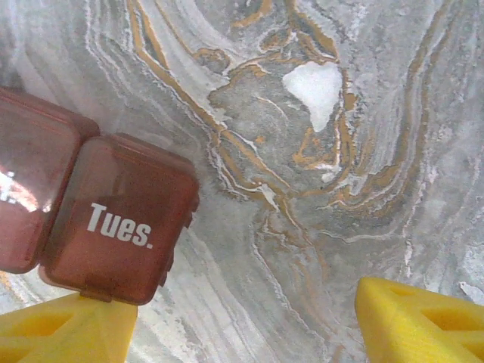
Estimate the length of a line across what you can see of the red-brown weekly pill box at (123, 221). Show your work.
Real size ≈ 2.7 cm
Endpoints: (64, 200), (175, 240)
Apparent size = √((175 - 64)² + (240 - 200)²) = 118 px
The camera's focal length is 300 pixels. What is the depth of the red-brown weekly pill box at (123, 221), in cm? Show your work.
Depth = focal length · real size / apparent size = 300 · 2.7 / 118 = 6.9 cm
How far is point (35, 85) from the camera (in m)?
0.08
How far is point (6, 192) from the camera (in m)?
0.06
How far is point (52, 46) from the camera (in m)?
0.08
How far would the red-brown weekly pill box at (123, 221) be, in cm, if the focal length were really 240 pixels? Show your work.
Depth = focal length · real size / apparent size = 240 · 2.7 / 118 = 5.5 cm
